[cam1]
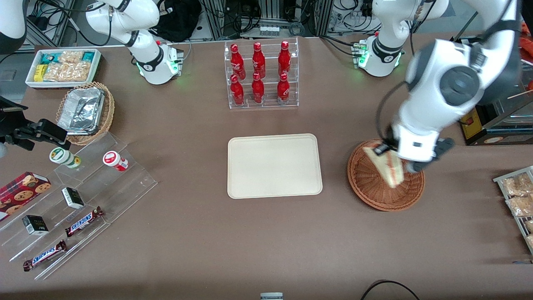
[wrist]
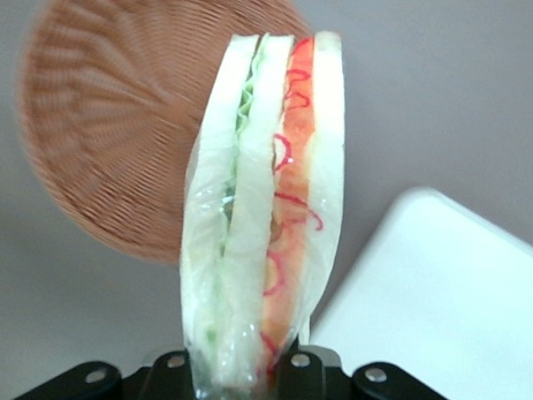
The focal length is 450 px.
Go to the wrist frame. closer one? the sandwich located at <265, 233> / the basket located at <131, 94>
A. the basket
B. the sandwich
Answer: B.
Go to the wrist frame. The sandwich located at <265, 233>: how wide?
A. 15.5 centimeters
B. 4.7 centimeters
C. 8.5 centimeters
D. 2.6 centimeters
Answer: B.
